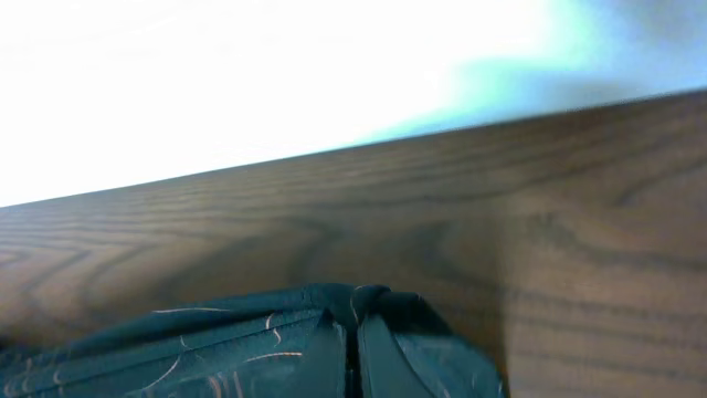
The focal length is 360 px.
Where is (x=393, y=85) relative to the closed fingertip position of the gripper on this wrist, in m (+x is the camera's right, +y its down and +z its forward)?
(0.025, -0.098, 0.110)

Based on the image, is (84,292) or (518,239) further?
(84,292)

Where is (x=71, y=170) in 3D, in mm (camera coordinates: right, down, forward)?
(-266, -25, 338)

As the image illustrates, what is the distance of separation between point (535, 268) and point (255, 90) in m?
0.196

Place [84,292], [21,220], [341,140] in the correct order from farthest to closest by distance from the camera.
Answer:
[21,220] → [84,292] → [341,140]

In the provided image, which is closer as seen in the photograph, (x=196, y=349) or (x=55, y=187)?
(x=196, y=349)

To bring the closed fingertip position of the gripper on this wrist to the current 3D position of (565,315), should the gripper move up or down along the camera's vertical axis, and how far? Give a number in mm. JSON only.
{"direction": "down", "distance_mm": 30}

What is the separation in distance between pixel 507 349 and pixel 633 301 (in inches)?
2.71

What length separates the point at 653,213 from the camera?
0.629 feet

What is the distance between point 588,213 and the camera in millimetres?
204

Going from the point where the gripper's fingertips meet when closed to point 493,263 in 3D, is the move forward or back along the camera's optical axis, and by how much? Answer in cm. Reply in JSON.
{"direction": "forward", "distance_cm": 12.1}

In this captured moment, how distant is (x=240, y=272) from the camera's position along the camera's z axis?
0.285 m

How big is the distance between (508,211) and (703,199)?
0.093m

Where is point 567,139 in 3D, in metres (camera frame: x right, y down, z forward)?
(0.134, -0.035, 0.219)

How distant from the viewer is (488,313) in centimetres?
21.0

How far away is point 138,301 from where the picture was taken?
0.319 m

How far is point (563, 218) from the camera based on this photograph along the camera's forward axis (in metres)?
0.208

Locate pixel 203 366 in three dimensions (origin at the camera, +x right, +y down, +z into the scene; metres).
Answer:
(-0.110, 0.127, 0.268)

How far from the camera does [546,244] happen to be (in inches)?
8.18

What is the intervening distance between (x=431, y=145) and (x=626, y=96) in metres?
0.116

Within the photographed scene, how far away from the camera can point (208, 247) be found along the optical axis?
305 mm

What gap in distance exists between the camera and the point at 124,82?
0.218 m

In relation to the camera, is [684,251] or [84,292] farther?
[84,292]

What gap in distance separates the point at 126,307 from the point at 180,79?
0.227 metres

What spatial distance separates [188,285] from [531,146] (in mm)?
284

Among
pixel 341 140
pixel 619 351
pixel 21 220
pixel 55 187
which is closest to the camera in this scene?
pixel 619 351

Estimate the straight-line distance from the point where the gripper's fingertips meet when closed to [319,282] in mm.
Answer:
165
